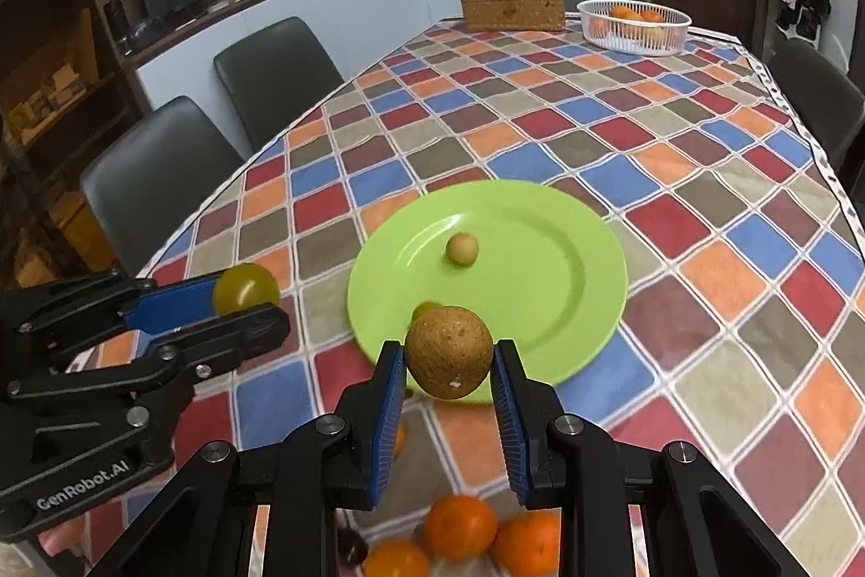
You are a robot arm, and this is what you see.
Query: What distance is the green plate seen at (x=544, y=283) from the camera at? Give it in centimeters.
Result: It's about 29.6 cm away.
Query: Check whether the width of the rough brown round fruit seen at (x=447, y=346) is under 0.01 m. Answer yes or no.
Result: No
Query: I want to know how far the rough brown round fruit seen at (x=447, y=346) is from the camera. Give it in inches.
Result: Estimated at 4.2 in.
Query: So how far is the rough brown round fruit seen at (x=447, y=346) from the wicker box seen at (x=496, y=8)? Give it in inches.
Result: approx 36.8 in
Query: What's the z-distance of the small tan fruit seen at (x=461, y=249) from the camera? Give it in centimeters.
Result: Close to 31.3 cm.
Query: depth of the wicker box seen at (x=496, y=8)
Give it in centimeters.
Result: Close to 80.9 cm.
